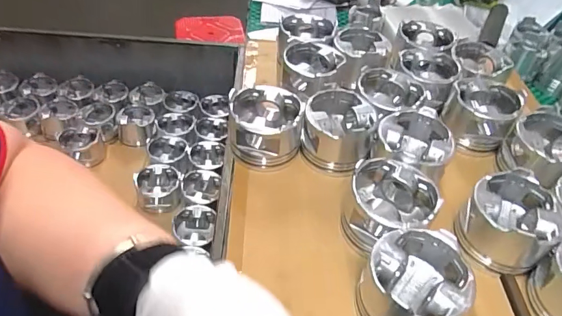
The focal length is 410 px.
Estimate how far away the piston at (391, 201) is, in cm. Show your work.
Opposite edges: (341, 206), (440, 206)
Actual size ≈ 11.9 cm
Size in pixels = 440 - 341 = 99 px
Distance from the camera = focal length × actual size / size in pixels = 410 × 11.9 / 99 = 49.3 cm
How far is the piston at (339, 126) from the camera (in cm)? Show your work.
Opposite edges: (339, 88), (339, 173)
Actual size ≈ 12.1 cm
Size in pixels = 173 - 88 = 85 px
Distance from the camera = focal length × actual size / size in pixels = 410 × 12.1 / 85 = 58.4 cm
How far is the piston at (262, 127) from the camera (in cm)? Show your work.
Opposite edges: (266, 85), (266, 169)
Actual size ≈ 11.8 cm
Size in pixels = 169 - 85 = 84 px
Distance from the camera = focal length × actual size / size in pixels = 410 × 11.8 / 84 = 57.6 cm
